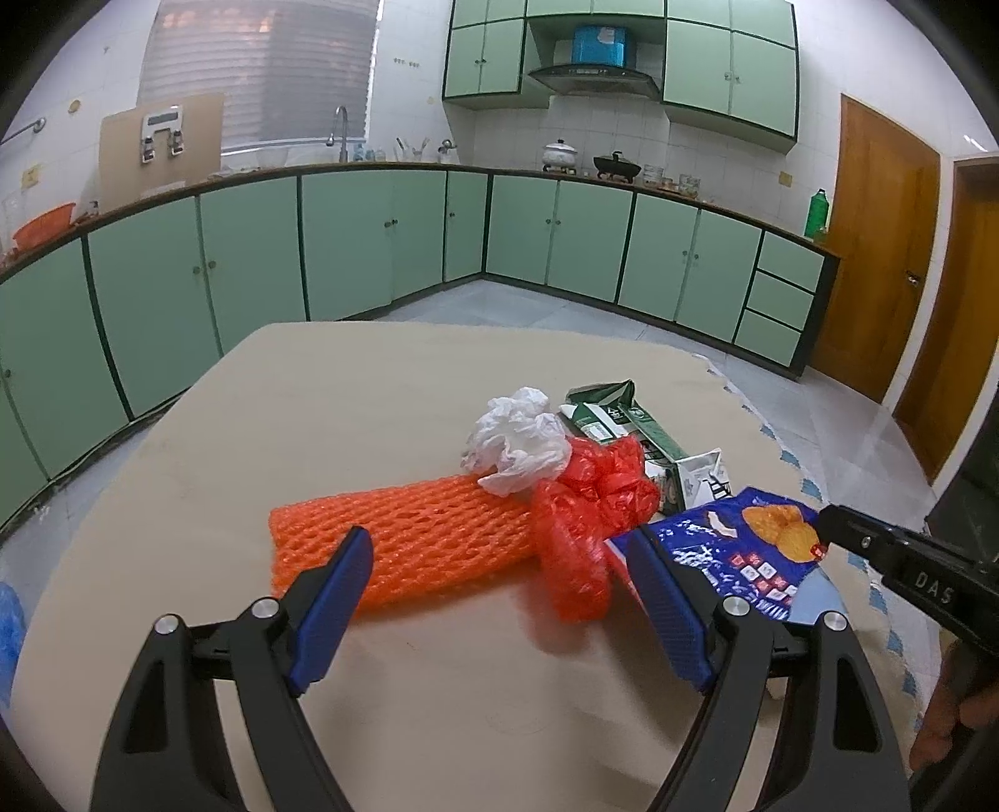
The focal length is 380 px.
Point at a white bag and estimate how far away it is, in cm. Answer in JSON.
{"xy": [518, 438], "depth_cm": 19.9}
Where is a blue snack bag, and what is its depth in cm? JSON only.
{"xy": [754, 542], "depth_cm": 15.3}
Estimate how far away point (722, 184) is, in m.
1.738
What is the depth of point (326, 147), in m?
1.361
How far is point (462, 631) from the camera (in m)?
0.152
